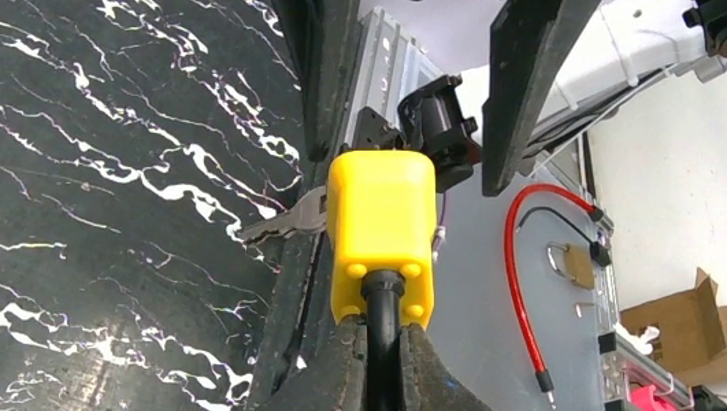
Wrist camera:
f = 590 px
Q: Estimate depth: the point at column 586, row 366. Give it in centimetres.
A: Maybe 80.3 centimetres.
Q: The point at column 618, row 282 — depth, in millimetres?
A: Roughly 2661 millimetres from the viewpoint.
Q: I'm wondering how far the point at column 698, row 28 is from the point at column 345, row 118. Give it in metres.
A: Just about 0.363 metres.
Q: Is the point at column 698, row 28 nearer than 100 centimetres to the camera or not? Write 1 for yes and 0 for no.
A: 1
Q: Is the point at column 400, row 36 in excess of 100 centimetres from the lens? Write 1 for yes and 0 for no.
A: 0
